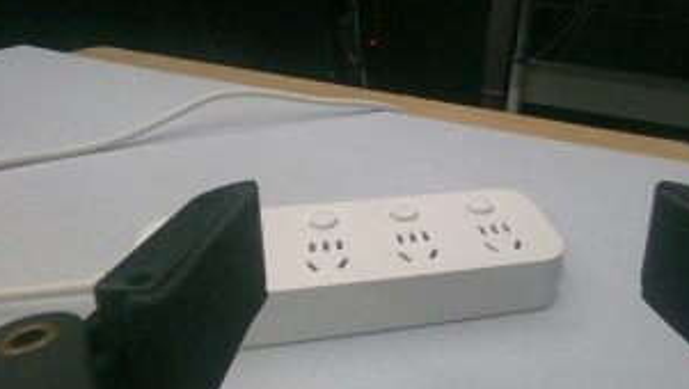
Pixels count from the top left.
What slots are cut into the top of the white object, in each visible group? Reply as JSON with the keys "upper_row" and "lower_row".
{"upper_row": "three short straight slots", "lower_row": "two slanted slots"}
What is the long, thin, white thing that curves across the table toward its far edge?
A white cable
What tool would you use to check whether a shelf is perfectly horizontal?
A spirit level
The spot at x=296, y=328 and the power strip @ x=406, y=264: distance? Answer in a sentence.
A string stretched from the spot at x=296, y=328 to the power strip @ x=406, y=264 would measure 2.2 in.
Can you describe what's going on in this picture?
A white power strip lies on a pale tabletop, with a white cable running across the surface behind it. Dark gripper fingers reach in from the left and right sides. The background beyond the table's edge is mostly dark.
